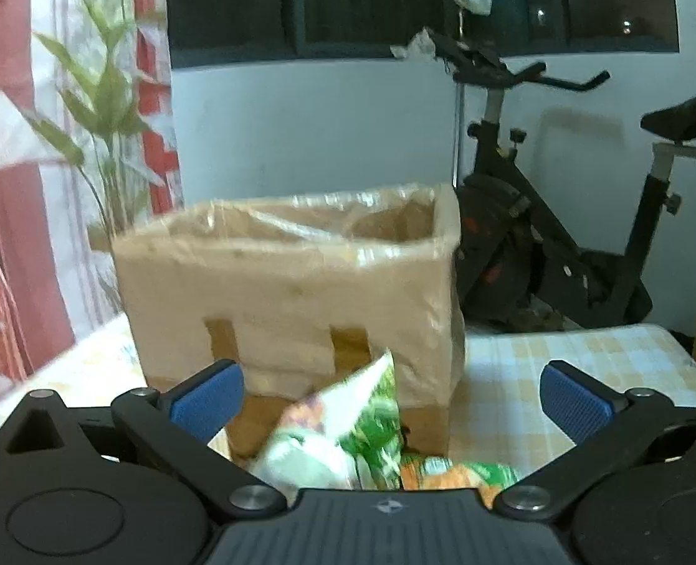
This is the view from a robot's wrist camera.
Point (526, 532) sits 1.9 inches from the camera.
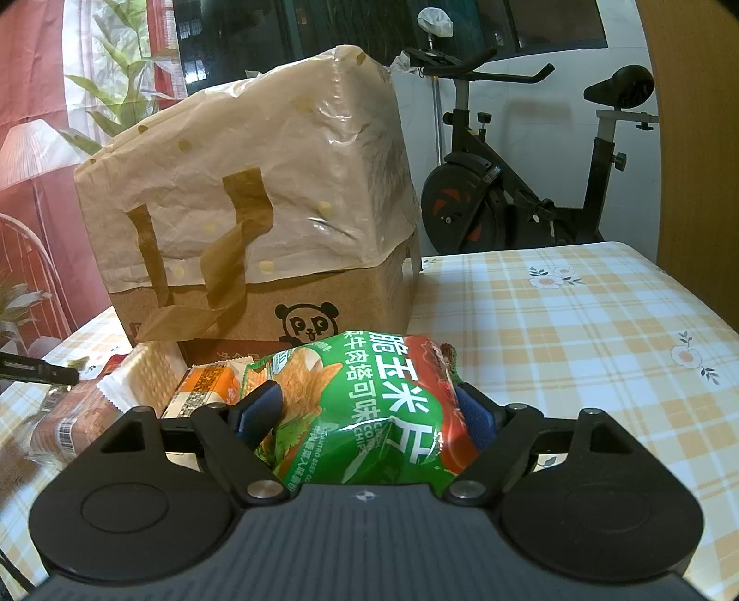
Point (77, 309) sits 20.2 inches from the camera.
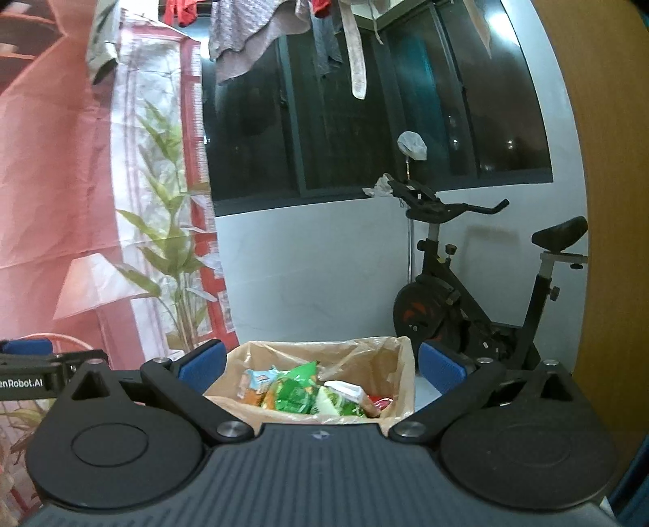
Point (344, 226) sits 62.0 inches from the camera.
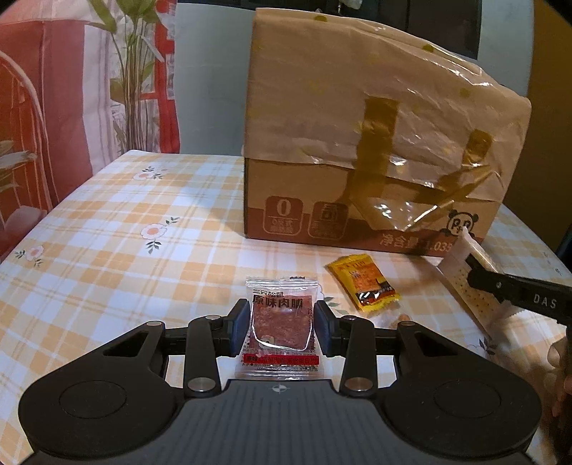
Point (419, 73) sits 6.4 inches from the camera.
